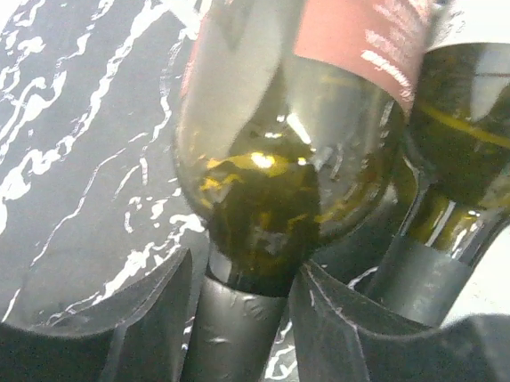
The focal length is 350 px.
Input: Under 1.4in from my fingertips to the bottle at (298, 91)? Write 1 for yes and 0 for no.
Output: 0
